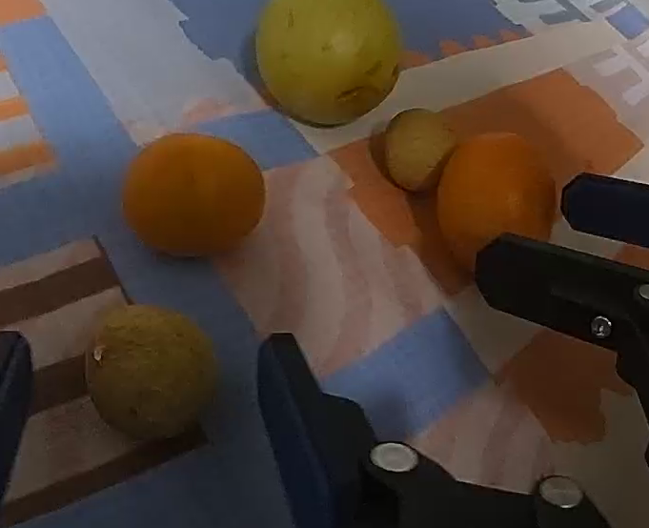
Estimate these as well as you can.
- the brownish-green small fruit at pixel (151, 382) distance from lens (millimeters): 108
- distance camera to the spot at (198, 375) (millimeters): 114
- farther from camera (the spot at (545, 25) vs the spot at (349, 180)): spot at (545, 25)
